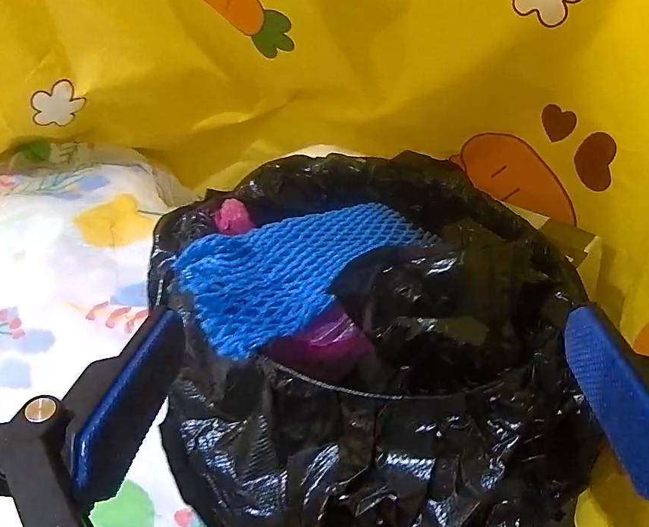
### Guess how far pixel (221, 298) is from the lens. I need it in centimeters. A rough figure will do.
About 21cm.

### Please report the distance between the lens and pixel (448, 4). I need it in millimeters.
About 356mm from the camera.

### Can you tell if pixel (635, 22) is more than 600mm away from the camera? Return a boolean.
false

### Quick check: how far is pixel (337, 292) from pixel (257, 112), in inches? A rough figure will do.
That's roughly 16in.

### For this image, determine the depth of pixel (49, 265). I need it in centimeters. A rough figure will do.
It's about 34cm away.

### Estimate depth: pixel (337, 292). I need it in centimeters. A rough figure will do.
Roughly 20cm.

